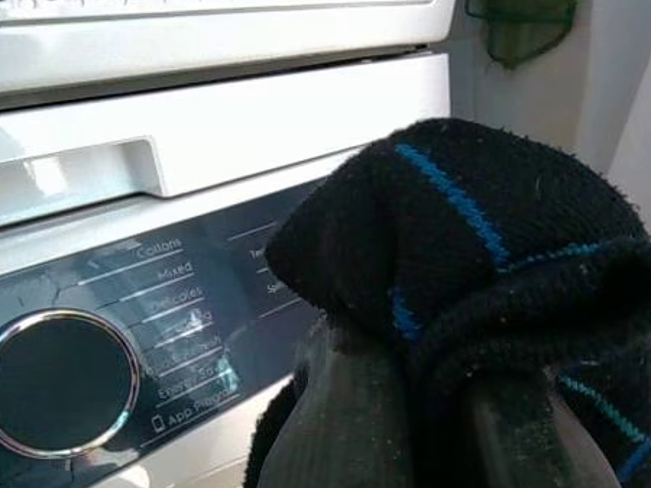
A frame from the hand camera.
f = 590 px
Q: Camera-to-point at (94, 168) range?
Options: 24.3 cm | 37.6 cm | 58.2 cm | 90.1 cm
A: 24.3 cm
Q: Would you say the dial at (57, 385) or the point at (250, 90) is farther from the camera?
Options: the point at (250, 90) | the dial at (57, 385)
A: the point at (250, 90)
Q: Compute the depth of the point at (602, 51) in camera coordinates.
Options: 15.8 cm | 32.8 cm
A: 32.8 cm
